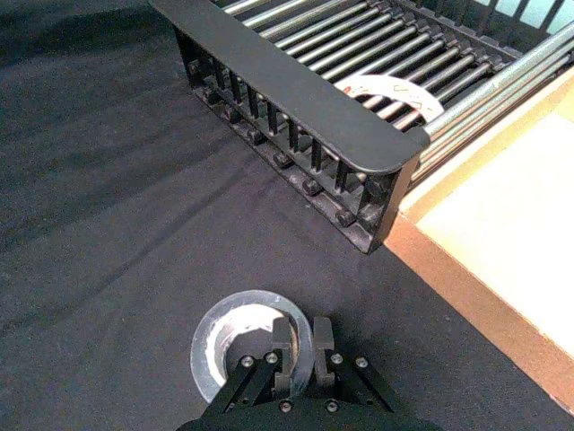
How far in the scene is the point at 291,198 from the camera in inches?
9.69

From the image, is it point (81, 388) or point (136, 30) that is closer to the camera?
point (81, 388)

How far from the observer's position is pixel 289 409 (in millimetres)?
119

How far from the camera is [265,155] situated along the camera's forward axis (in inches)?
10.40

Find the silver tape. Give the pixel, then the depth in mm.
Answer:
[234, 346], 186 mm

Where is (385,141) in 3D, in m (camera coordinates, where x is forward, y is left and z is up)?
(0.153, -0.042, 0.034)

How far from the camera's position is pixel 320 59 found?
311mm

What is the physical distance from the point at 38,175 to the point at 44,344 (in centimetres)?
13.7

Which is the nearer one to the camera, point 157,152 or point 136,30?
point 157,152

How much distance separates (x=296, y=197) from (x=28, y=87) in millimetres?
285

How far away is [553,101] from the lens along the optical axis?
26.3 cm

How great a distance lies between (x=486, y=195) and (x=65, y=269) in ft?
0.925

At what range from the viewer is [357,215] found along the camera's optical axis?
20.6 cm

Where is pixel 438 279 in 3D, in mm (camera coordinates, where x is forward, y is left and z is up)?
(197, -83, -33)

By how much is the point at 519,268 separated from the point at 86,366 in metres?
0.254

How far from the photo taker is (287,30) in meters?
0.329

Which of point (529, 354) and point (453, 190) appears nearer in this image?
point (529, 354)

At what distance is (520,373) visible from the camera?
0.180 m
